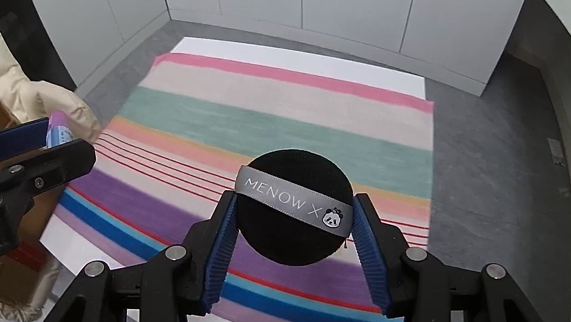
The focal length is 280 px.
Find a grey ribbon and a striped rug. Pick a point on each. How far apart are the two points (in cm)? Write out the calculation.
Grey ribbon: pixel (310, 206), depth ≈ 10.6 cm
Striped rug: pixel (200, 115), depth ≈ 45.6 cm
Offset across the image ≈ 16.7 cm
Depth offset = 45.6 − 10.6 = 35.0 cm
Total distance = √(offset across the image² + depth offset²) = √(16.7² + 35.0²) = 38.8 cm
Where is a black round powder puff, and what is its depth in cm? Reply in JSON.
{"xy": [277, 235], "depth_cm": 10.7}
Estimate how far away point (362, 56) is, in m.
1.264
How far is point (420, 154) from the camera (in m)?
0.398
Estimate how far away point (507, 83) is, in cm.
117.6
